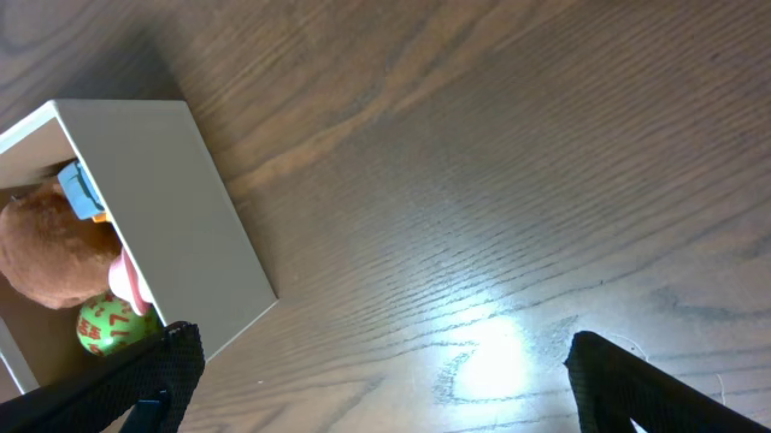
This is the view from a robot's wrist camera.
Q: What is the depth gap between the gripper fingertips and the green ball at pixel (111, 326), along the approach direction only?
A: ~184 millimetres
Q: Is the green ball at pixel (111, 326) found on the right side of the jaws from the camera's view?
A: no
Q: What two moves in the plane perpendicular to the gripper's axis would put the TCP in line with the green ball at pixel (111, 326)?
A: left 229 millimetres; down 150 millimetres
